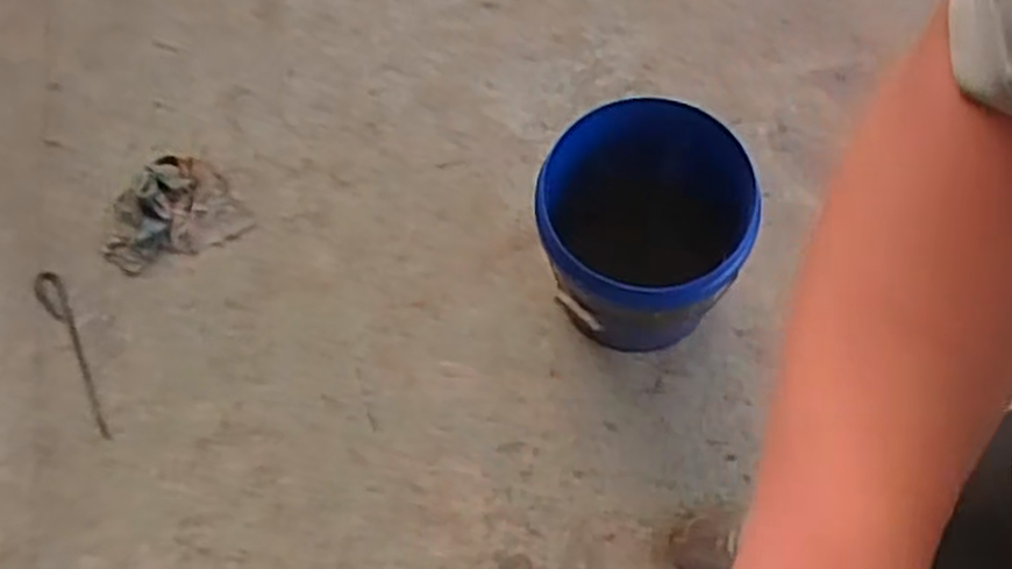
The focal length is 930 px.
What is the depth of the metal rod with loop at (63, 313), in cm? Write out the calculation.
Edge pixels: (36, 275), (111, 436)
Actual size ≈ 26.4 cm
Apparent size = √((111 - 36)² + (436 - 275)²) = 178 px
Distance from the camera = focal length · actual size / apparent size = 930 · 26.4 / 178 = 137.9 cm
